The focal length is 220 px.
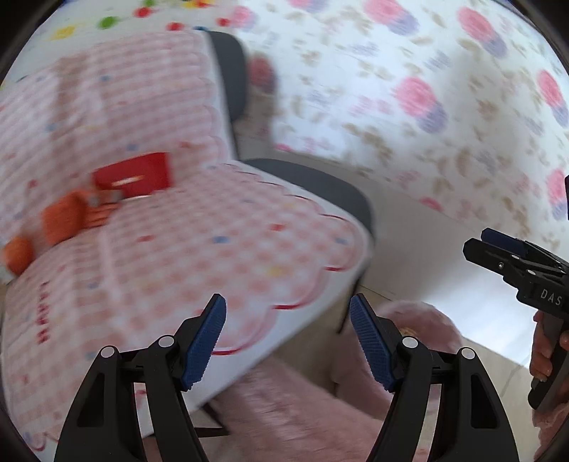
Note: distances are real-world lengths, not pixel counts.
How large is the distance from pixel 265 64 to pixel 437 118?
54.2 centimetres

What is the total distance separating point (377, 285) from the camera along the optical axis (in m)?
0.771

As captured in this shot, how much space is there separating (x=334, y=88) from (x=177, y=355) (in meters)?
0.653

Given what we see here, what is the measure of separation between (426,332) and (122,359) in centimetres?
56.9

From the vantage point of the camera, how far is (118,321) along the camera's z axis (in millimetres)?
149

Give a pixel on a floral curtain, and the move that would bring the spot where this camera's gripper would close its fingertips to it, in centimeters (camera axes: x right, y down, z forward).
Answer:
[427, 107], offset (34.7, -36.7, 25.0)

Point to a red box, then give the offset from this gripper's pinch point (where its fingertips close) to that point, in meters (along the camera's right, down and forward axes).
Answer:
(135, 178), offset (-0.270, -0.149, 0.182)

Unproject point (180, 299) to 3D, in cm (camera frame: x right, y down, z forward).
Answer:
(-9.8, 5.3, 18.1)

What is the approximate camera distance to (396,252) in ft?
2.142

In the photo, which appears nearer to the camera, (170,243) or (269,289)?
(269,289)

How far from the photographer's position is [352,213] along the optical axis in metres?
0.319

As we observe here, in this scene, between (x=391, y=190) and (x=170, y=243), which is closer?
(x=170, y=243)

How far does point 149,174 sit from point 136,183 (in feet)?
0.099

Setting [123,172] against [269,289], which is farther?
[123,172]

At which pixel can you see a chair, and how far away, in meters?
(320, 185), 0.375 meters

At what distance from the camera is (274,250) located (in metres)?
0.250

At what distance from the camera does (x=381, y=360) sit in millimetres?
70

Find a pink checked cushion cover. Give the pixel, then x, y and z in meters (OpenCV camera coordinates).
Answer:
[178,249], at (-0.126, 0.008, 0.233)

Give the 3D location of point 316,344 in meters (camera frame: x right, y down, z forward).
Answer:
(0.092, 0.317, 0.626)

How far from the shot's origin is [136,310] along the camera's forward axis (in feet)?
0.528

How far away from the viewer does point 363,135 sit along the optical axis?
525 millimetres
